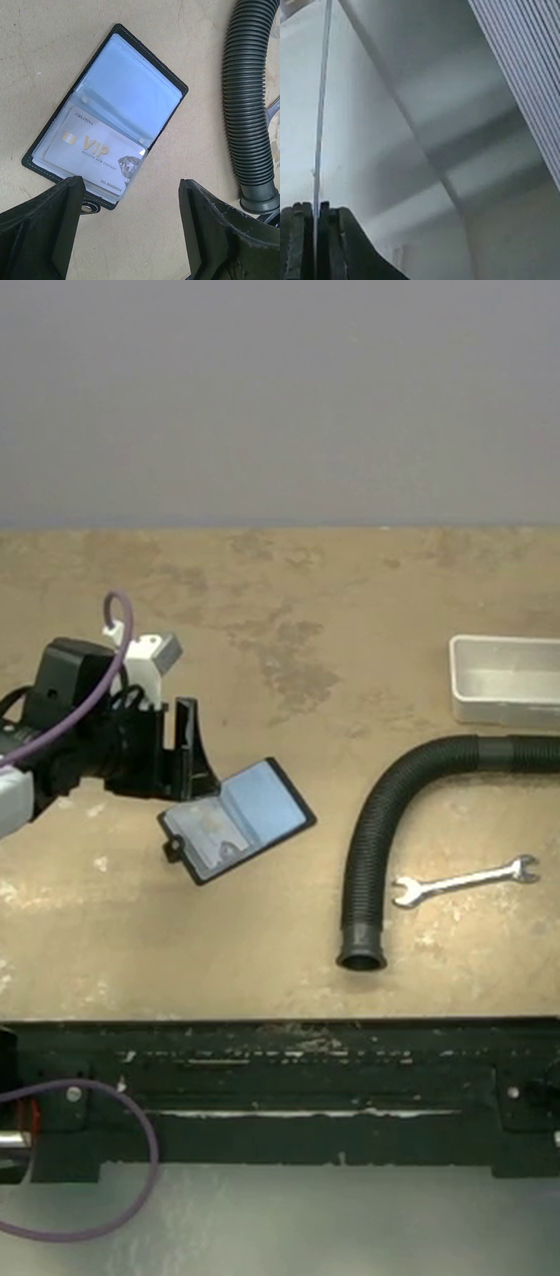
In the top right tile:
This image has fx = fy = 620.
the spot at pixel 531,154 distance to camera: 184 millimetres
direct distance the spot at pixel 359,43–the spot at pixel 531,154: 59 millimetres
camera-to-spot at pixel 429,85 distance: 178 millimetres
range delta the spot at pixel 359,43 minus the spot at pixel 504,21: 51 millimetres
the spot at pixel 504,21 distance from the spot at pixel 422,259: 94 millimetres
